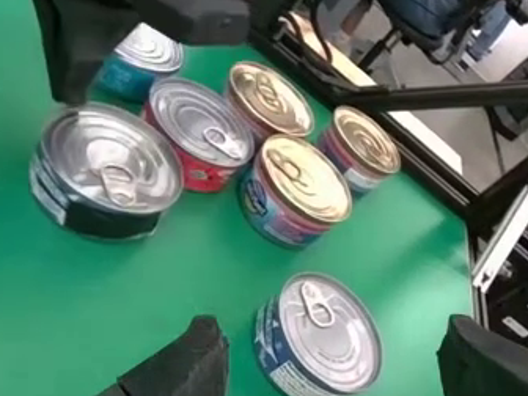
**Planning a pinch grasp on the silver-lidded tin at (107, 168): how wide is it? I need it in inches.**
3.2 inches

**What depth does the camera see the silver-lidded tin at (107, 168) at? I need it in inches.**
11.7 inches

